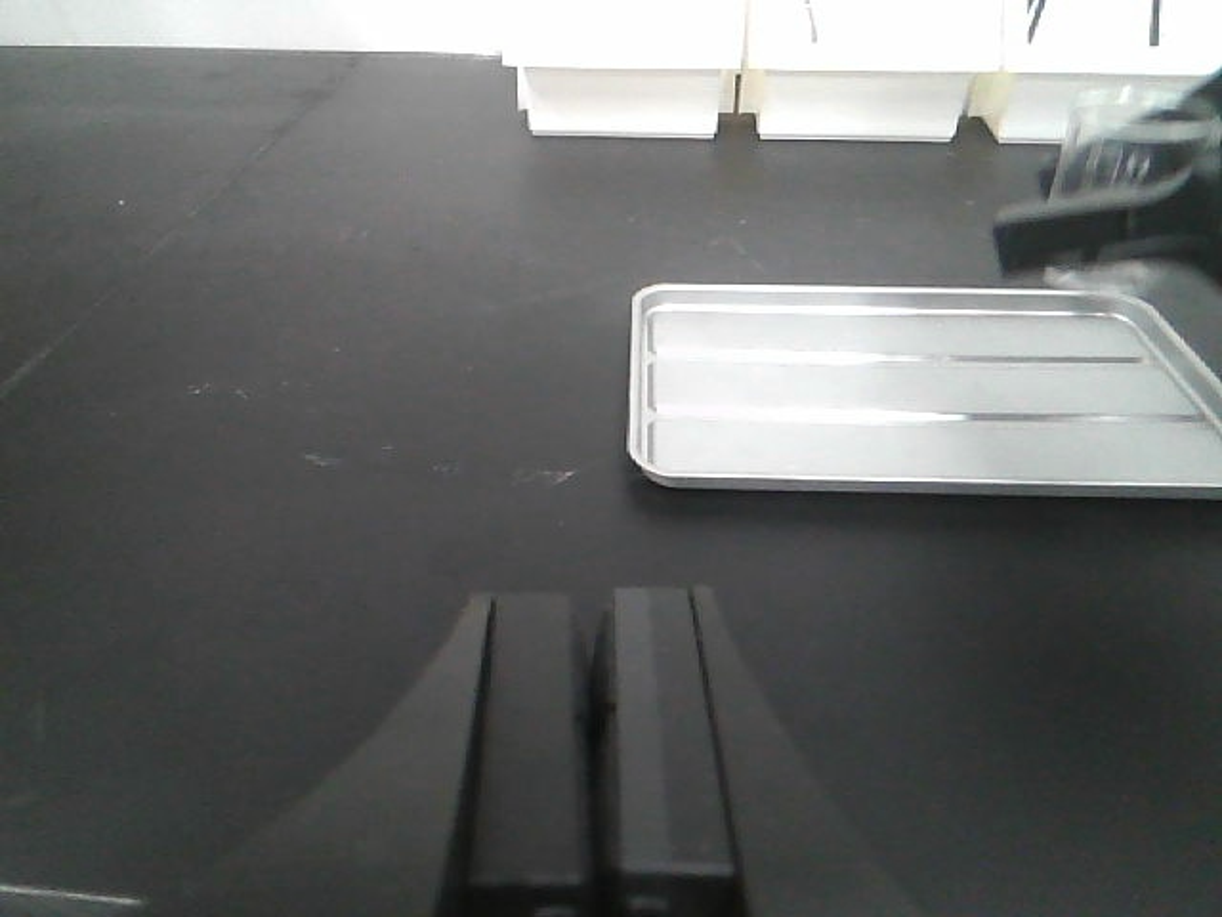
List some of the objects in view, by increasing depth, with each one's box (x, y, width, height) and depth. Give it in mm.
silver metal tray: [628, 285, 594, 214], 397 mm
white plastic bin: [502, 0, 243, 138], 609 mm

